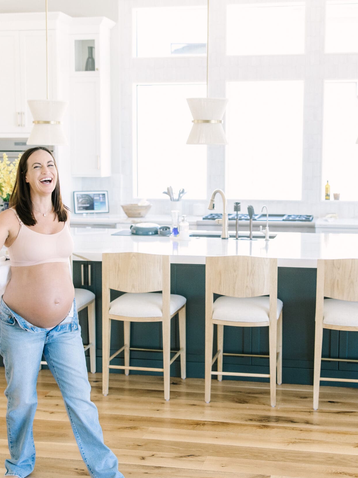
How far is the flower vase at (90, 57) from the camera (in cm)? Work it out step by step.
Edges: (89, 46), (89, 71)
True size ~ 25.7 cm
Size in the image = 71 - 46 = 25 px
Focal length ~ 650 px
Distance from the camera = focal length * true size / size in the image = 650 * 25.7 / 25 = 668.2 cm
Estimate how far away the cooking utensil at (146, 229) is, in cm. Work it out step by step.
Edges: (130, 228), (159, 228)
True size ~ 22.6 cm
Size in the image = 159 - 130 = 29 px
Distance from the camera = focal length * true size / size in the image = 650 * 22.6 / 29 = 506.6 cm
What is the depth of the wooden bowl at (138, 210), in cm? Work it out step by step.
Edges: (121, 207), (151, 207)
True size ~ 30.1 cm
Size in the image = 151 - 121 = 30 px
Distance from the camera = focal length * true size / size in the image = 650 * 30.1 / 30 = 652.2 cm
